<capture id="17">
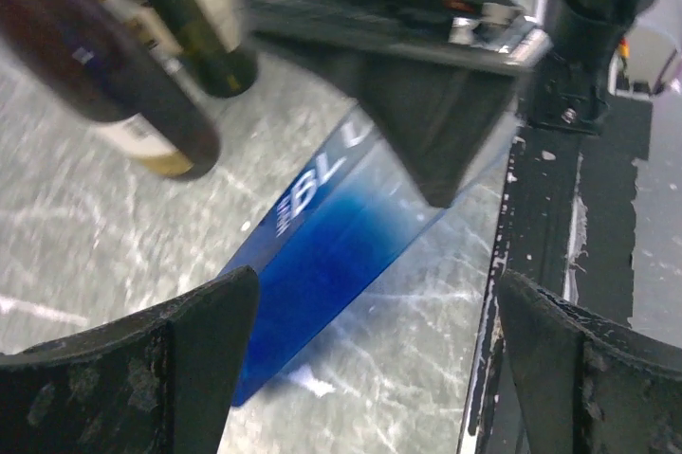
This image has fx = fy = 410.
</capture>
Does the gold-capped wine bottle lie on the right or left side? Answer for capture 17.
left
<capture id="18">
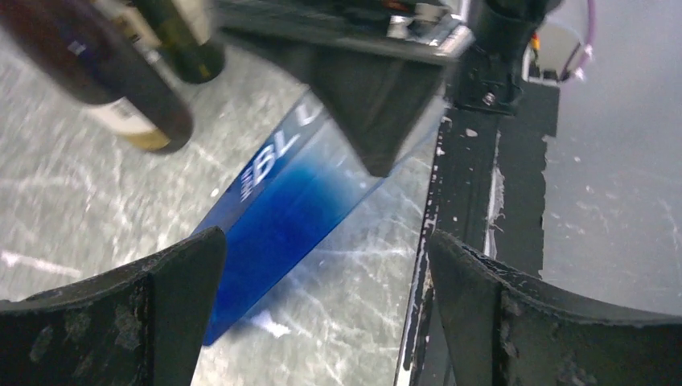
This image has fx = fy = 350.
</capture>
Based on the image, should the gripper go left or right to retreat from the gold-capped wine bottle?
right
